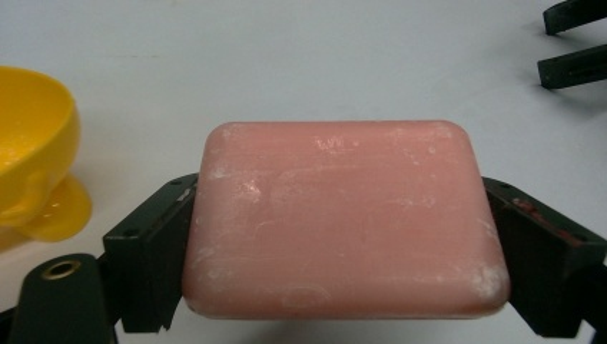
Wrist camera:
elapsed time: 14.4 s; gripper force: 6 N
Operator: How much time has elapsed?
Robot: 14.4 s
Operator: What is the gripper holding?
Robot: A pink, soap-like block.
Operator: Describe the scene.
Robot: A dark gripper holds a pink rounded block with whitish scuffs between its fingers. Part of a glossy yellow bowl-shaped object with a base is visible at the left. Two dark pieces poke in at the upper right, over a plain pale surface.
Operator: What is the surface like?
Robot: It is a plain, smooth, pale white or grey surface.
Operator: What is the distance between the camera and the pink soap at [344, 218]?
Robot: Approximately 2.8 in.
